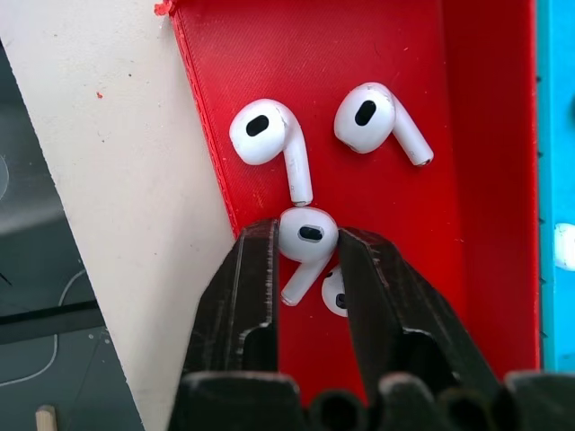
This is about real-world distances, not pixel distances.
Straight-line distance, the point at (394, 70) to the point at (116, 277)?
108 millimeters.
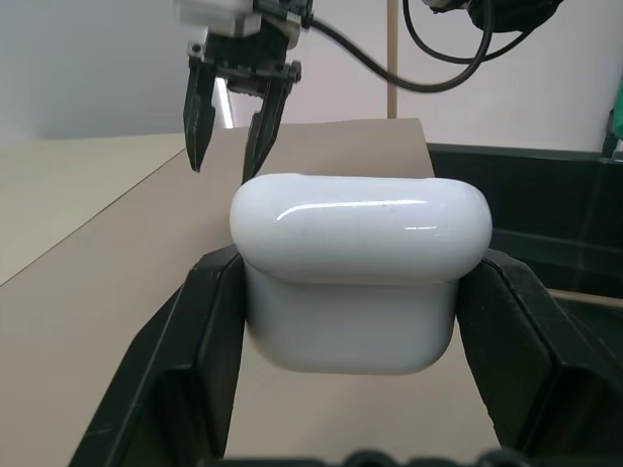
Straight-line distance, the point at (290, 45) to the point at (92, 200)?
374 millimeters.
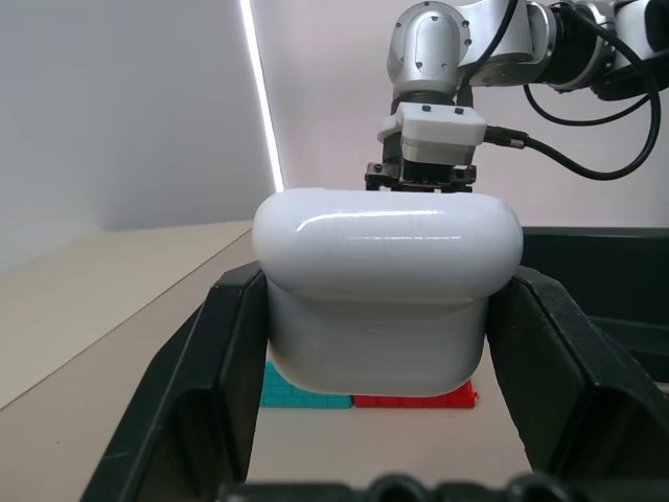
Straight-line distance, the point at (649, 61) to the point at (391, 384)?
324 millimeters.
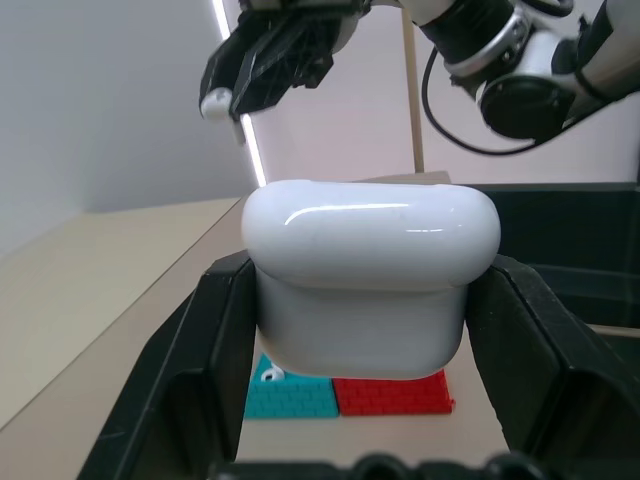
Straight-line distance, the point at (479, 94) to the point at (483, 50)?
39 millimeters.
